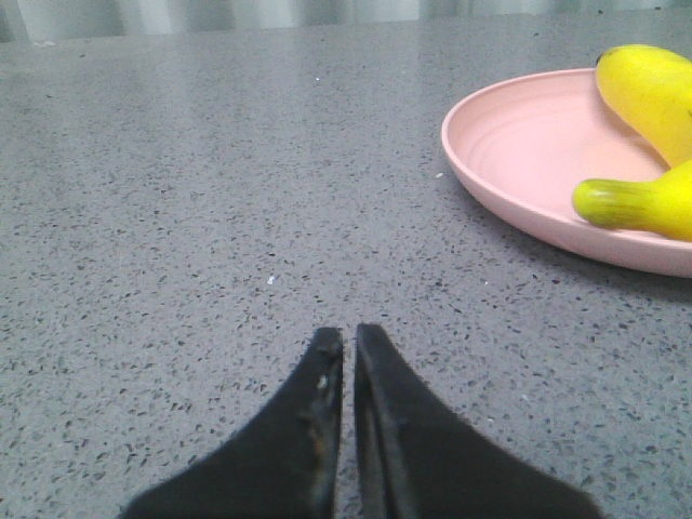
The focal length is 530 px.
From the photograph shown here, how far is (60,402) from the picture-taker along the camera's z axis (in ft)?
0.574

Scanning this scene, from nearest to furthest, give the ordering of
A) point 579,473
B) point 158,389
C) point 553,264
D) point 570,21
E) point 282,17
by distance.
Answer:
point 579,473 < point 158,389 < point 553,264 < point 570,21 < point 282,17

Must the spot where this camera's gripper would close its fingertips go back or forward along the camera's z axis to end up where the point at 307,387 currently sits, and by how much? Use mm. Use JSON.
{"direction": "back", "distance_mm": 32}

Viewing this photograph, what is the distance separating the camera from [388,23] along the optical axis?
24.86 inches

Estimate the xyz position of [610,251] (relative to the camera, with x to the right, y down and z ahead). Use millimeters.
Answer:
(96, 5, 195)

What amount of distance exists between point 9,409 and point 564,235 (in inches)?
7.94

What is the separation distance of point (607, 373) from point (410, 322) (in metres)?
0.066

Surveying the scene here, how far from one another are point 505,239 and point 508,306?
4.6cm

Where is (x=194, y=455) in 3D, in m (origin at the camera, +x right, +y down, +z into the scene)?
(-0.044, 0.063, 0.156)

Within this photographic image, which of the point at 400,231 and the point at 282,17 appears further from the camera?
the point at 282,17

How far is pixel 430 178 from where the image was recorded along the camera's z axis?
11.53 inches

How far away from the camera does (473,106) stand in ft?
1.016

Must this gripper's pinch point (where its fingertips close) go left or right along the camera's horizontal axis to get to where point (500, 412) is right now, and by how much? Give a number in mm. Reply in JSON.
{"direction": "right", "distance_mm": 47}

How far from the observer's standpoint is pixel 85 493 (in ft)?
0.487

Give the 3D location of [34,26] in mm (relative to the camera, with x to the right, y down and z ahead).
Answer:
(-375, -254, 645)

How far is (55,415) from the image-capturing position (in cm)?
17.1

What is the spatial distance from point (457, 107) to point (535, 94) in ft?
0.219

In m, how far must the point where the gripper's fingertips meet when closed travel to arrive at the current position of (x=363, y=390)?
0.025

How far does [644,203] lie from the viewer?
183 millimetres

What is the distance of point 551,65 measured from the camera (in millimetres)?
456

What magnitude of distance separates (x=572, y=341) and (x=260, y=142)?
9.23 inches

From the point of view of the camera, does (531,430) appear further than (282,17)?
No

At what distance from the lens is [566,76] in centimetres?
33.6

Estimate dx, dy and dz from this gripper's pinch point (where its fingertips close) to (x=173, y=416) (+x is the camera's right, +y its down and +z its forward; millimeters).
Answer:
(-54, 23, 51)

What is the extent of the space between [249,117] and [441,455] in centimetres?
35.5

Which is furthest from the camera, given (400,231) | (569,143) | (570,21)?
(570,21)

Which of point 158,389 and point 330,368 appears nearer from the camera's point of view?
point 330,368
